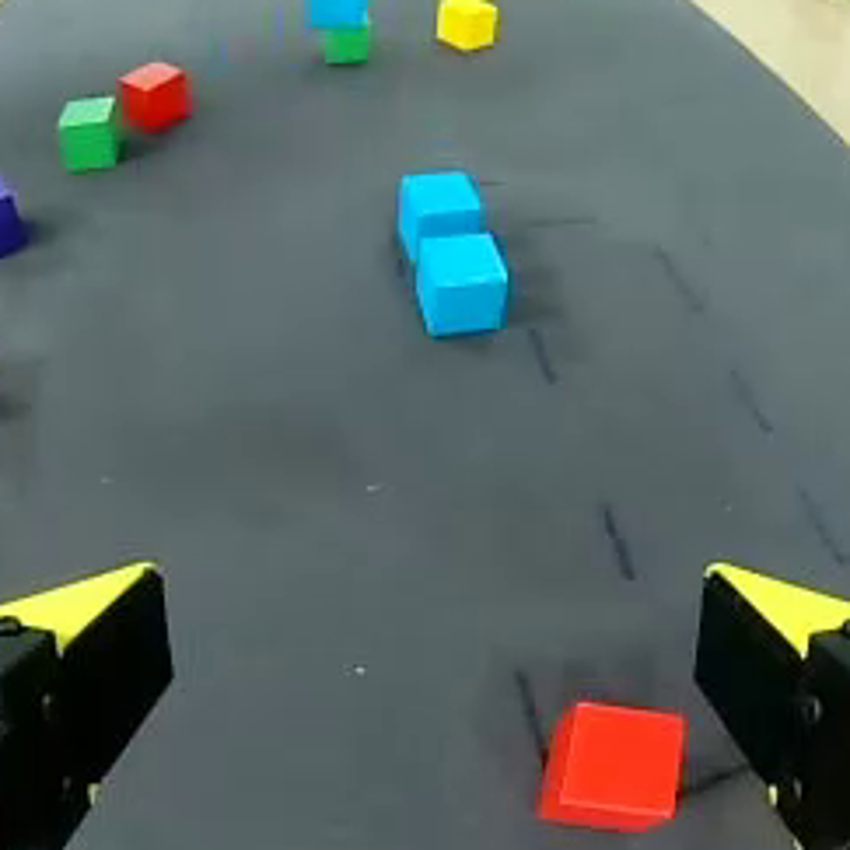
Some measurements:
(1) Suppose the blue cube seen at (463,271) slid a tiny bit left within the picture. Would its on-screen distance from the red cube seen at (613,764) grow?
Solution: yes
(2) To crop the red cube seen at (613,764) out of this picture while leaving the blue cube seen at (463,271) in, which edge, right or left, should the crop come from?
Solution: right
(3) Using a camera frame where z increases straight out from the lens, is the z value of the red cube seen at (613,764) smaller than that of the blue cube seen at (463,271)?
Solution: yes
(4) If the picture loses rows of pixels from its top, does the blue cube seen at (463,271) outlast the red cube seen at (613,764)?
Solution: no
